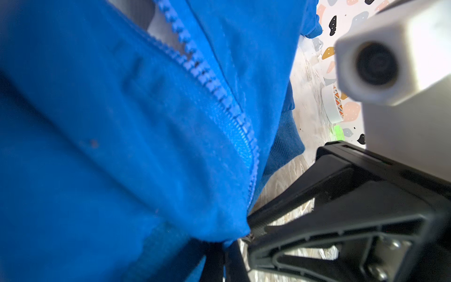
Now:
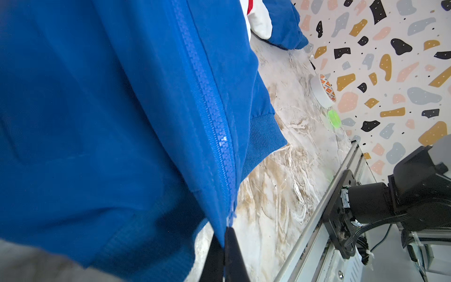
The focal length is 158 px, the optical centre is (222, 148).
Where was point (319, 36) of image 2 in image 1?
[331, 34]
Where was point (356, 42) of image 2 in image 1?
hidden
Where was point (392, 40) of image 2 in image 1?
hidden
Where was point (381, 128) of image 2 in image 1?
hidden
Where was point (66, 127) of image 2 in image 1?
out of view
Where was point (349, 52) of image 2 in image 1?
hidden
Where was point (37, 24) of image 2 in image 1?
out of view
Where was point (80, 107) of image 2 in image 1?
out of view
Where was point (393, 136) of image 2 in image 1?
hidden
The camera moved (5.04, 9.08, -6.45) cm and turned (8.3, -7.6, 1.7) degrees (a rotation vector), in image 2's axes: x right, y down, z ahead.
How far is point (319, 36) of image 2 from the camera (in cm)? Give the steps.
Match in image 1: (331, 34)
Lens distortion: small, but non-square pixels can throw off triangulation
Estimated depth: about 52.6 cm
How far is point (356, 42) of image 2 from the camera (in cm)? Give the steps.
Match in image 1: hidden, so can't triangulate
Estimated depth: about 47.4 cm
